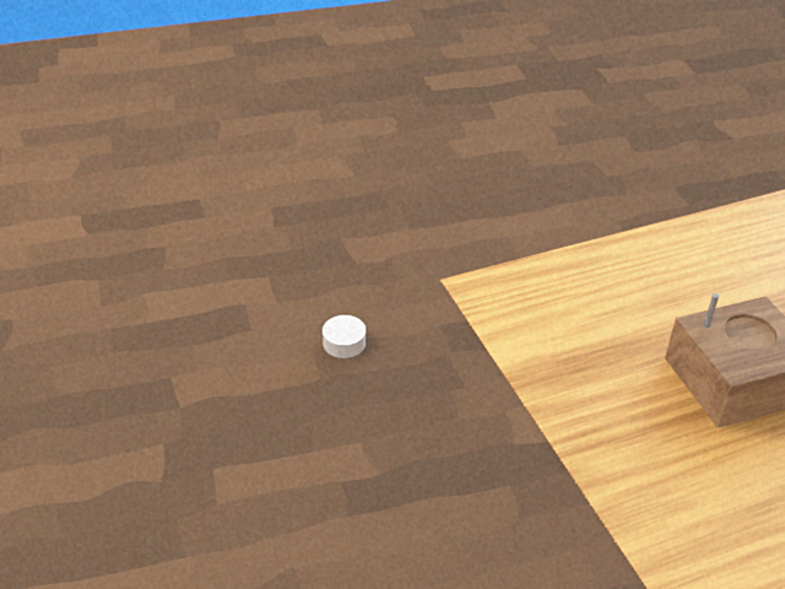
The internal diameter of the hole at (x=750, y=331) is 3.2 cm.
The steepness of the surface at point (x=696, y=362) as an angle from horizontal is 90°.
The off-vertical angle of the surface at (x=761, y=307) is 90°.
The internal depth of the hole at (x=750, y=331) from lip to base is 0.3 cm.
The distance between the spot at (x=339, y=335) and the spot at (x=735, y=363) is 24.7 cm.
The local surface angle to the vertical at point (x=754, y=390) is 0°.
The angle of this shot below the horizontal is 42°.
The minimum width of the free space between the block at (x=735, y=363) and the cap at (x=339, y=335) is 19.7 cm.
